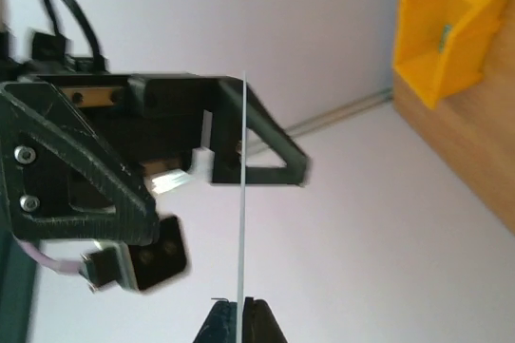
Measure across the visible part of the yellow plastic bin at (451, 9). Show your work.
Real size ≈ 13.2 cm
Edge pixels: (398, 19), (486, 50)
Apparent size = √((486 − 398)² + (50 − 19)²) = 93 px
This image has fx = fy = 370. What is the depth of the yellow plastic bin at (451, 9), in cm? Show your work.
Distance from the camera = focal length × real size ÷ apparent size = 370 × 13.2 ÷ 93 = 52.5 cm
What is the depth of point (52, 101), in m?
0.139
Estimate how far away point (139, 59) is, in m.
0.706
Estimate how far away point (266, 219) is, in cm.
78.8
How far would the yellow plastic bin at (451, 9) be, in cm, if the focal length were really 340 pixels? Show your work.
Distance from the camera = focal length × real size ÷ apparent size = 340 × 13.2 ÷ 93 = 48.3 cm
